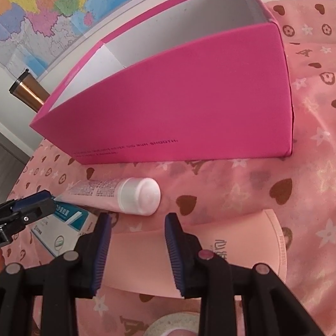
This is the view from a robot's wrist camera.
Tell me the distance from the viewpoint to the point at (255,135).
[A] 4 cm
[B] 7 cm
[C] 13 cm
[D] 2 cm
C
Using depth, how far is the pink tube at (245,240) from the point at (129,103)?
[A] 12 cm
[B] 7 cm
A
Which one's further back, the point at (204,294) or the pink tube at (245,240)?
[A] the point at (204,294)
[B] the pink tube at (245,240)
B
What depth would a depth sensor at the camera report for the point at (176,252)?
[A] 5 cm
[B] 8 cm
B
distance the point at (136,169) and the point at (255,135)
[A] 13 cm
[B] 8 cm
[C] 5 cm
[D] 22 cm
A
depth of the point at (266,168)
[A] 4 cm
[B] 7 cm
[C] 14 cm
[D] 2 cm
C
